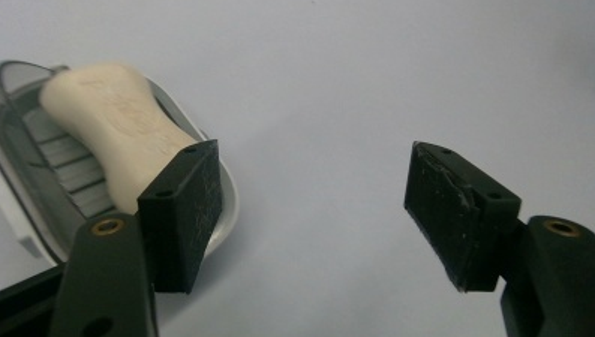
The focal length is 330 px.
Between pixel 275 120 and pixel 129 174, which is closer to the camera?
pixel 129 174

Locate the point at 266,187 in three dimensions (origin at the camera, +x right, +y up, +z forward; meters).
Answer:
(-0.021, -0.013, 0.212)

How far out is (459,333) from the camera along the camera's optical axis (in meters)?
0.195

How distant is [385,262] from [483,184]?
0.453 ft

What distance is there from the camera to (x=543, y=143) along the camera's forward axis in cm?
26.8

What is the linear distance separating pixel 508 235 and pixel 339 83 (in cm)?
20.3

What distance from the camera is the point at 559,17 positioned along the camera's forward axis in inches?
13.67

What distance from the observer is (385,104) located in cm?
25.9

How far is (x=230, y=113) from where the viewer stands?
0.231 metres

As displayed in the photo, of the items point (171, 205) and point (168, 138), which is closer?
point (171, 205)

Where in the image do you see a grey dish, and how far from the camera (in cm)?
[21, 143], 15.6 cm

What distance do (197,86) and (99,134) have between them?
3.95 inches

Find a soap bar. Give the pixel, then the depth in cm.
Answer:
[119, 131], 14.7 cm

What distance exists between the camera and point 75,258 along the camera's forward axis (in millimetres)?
64

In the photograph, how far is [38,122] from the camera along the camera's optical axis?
0.163 meters

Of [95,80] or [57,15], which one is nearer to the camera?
[95,80]

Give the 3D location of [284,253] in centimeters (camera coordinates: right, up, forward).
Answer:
(-0.8, -5.2, 19.7)

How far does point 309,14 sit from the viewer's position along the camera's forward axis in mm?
287

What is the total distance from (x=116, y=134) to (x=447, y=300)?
8.25 inches
